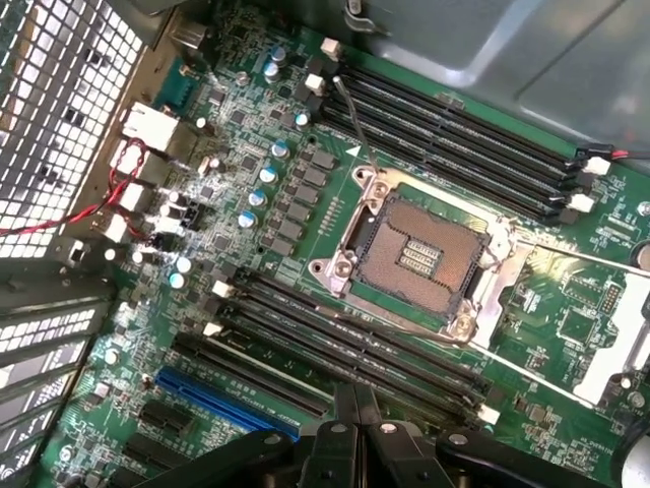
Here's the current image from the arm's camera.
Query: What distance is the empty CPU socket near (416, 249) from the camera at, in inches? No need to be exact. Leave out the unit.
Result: 9
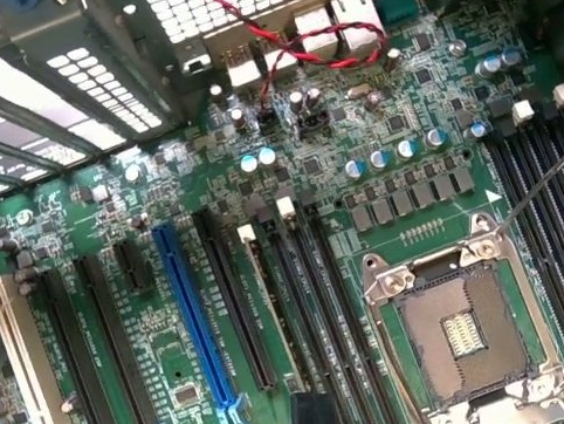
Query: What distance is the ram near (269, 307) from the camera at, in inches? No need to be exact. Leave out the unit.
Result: 9
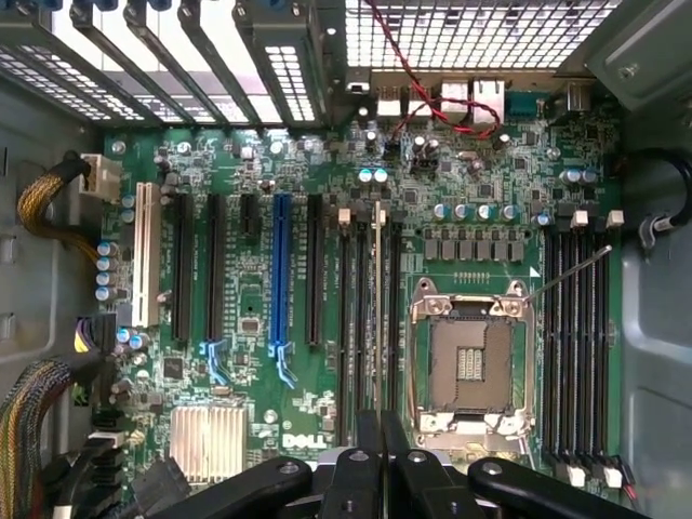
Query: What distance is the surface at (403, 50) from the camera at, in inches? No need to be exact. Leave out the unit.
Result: 8
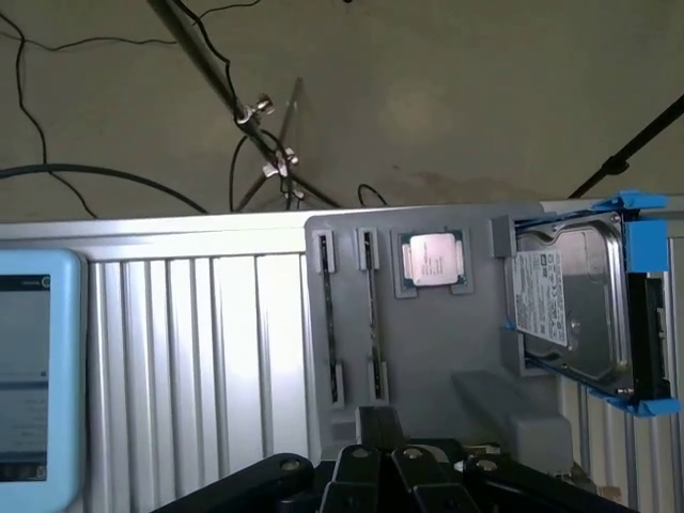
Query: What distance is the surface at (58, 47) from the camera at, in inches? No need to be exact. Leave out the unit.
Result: 48
